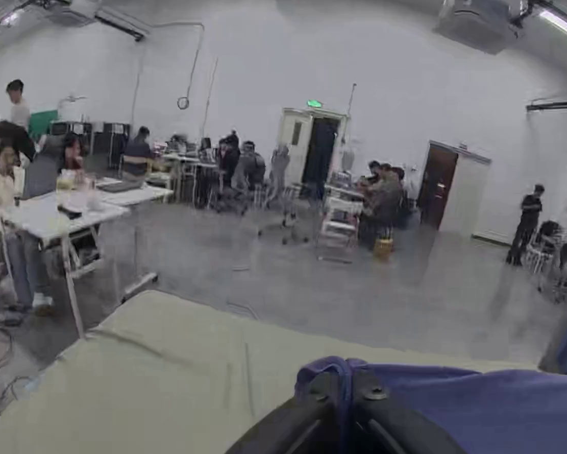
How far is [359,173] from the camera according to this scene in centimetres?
652.8

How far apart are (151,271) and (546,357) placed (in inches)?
115.79

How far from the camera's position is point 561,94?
14.042ft

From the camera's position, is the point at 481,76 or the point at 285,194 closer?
the point at 285,194

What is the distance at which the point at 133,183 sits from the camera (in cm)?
222.8

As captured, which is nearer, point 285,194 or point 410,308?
point 410,308

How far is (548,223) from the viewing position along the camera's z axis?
4.538m

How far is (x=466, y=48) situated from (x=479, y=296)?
19.517 ft

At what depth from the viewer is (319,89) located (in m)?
6.245

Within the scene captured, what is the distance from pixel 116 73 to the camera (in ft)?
23.450

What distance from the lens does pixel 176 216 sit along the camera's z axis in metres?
4.201

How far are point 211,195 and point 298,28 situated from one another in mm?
4598

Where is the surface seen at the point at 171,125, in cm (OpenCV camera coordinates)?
(-302.1, -266.3, 717.9)

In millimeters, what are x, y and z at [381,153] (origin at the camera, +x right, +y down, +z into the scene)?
(2201, -1714, 6299)

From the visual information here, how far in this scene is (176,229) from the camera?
370.9 centimetres

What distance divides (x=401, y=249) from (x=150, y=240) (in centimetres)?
357.8

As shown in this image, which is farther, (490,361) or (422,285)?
(422,285)

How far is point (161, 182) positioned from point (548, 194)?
9.005 m

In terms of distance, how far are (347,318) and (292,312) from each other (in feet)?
1.502

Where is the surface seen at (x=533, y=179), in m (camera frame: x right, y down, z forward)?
(6.264, -1.365, 5.464)

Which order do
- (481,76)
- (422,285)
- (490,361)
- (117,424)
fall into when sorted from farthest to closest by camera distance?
(481,76), (422,285), (490,361), (117,424)

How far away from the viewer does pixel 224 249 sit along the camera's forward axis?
328.8cm

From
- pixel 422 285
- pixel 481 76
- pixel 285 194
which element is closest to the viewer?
pixel 422 285
